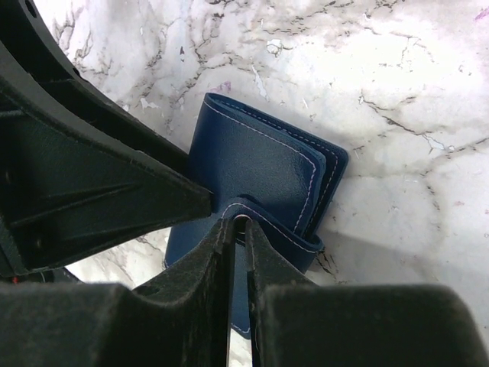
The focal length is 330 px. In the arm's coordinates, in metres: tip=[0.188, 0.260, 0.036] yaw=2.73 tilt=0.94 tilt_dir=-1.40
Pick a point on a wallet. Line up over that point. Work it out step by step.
Wallet: pixel (270, 170)
Where the gripper would land: (270, 216)
Gap right in the picture ≈ 0.013 m
Gap up in the picture ≈ 0.026 m
Picture right, in the arm's axes = (cos(yaw), sin(yaw)) = (cos(2.73), sin(2.73)) = (-0.916, 0.400)
Picture up, in the arm's axes = (-sin(yaw), cos(yaw)) = (-0.400, -0.916)
Move = gap right × picture right + gap up × picture up = 0.013 × (-0.916, 0.400) + 0.026 × (-0.400, -0.916) = (-0.022, -0.019) m
Target = tip + move = (0.188, 0.260) + (-0.022, -0.019) = (0.166, 0.241) m
Distance to move = √((-0.022)² + (-0.019)²) = 0.029 m
Lined up before the move (within 0.02 m)? 0.029 ≥ 0.02, so no
